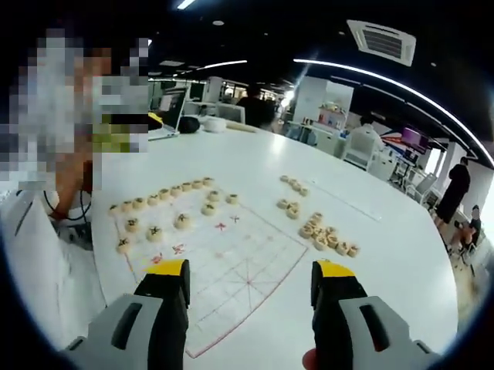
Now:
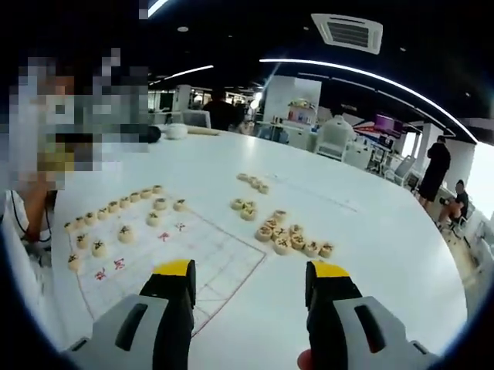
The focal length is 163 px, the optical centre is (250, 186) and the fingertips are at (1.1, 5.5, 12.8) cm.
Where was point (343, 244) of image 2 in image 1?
[366, 247]
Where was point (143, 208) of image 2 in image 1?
[195, 198]
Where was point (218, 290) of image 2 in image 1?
[271, 275]
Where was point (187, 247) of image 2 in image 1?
[243, 238]
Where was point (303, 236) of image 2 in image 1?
[337, 236]
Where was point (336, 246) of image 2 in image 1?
[361, 248]
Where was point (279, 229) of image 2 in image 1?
[319, 229]
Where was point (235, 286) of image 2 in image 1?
[285, 272]
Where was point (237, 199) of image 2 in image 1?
[283, 199]
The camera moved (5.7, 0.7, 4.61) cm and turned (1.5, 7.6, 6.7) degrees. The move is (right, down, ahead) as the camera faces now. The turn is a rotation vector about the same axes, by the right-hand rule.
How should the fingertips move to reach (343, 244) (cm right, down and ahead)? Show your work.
Same point in image 1: (366, 247)
Lens distortion: too large to triangulate
Depth by eye: about 25.4 cm
Right of the camera: about 17.3 cm
Down from the camera: about 10.9 cm
From the fingertips = (right, down, depth) - fingertips = (17.3, 10.9, 25.4) - (1.1, 5.5, 12.8) = (16.2, 5.4, 12.6) cm
Is that point where the fingertips would close? no
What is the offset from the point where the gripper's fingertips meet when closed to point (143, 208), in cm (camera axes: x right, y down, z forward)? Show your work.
Same point in image 1: (195, 198)
Lens distortion: too large to triangulate
Depth by eye: about 27.2 cm
Right of the camera: about -21.4 cm
Down from the camera: about 4.4 cm
From the fingertips = (right, down, depth) - fingertips = (-21.4, 4.4, 27.2) - (1.1, 5.5, 12.8) = (-22.5, -1.1, 14.4) cm
Is that point where the fingertips would close? no
